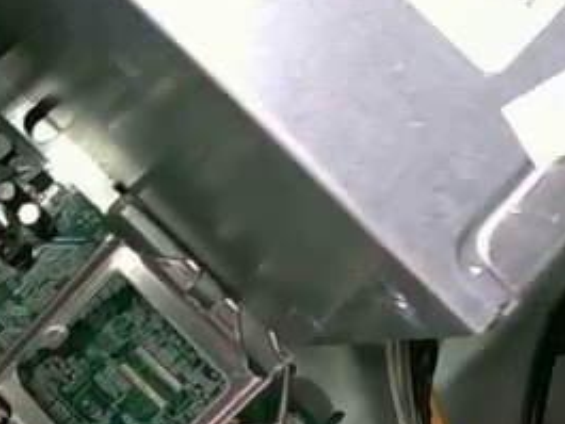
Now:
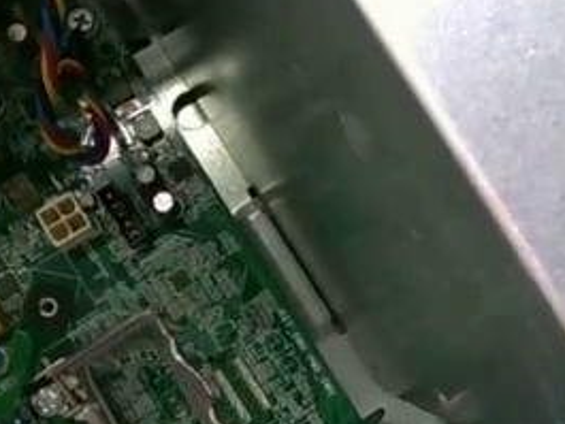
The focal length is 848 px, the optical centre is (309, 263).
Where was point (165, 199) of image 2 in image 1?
[30, 210]
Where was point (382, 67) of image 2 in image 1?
out of view
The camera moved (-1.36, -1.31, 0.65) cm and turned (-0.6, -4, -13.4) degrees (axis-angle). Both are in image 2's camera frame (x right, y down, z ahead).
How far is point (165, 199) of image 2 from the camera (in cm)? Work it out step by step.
Same point in image 1: (30, 210)
Lens distortion: small
Corrected for the turn = (30, 210) rotated by (0.6, 4, 13.4) degrees = (114, 147)
Disparity in y = 147 - 199 = -52 px
Pixels from centre = 147 - 263 = -116 px
Depth = (focal length * move down - pixels from centre * move ahead) / disparity = (848 * (-1.31) - (-116) * 0.65) / (-52) = (-1110.88 - (-75.4)) / (-52) = -1035.48 / (-52) = 19.9 cm
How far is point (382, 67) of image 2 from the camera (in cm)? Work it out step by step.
Same point in image 1: out of view, so can't triangulate
Estimated depth ≈ 7.5 cm
